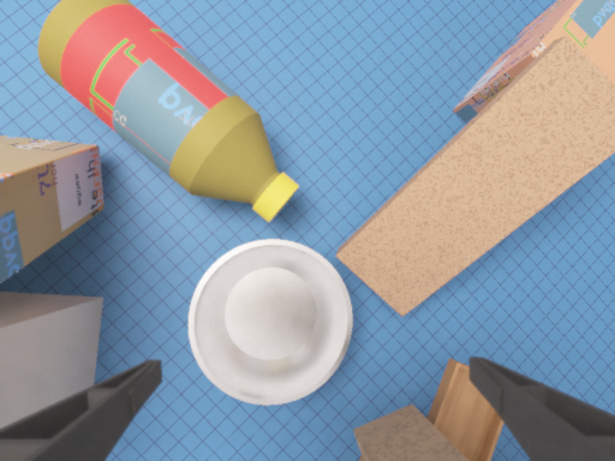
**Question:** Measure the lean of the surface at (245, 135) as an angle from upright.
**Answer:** 49°

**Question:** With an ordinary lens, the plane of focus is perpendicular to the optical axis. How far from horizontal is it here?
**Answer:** 8°

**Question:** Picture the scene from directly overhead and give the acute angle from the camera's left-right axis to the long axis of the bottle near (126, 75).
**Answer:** 40°

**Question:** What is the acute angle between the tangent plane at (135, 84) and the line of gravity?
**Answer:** 77°

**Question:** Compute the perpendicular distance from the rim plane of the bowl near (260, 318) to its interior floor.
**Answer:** 2.7 cm

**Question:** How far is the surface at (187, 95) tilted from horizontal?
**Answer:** 12°

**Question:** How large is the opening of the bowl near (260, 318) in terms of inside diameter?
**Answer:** 9.3 cm

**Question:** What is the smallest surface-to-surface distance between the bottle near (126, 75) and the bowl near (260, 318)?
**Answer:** 1.1 cm

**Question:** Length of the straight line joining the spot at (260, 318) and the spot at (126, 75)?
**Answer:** 16.4 cm

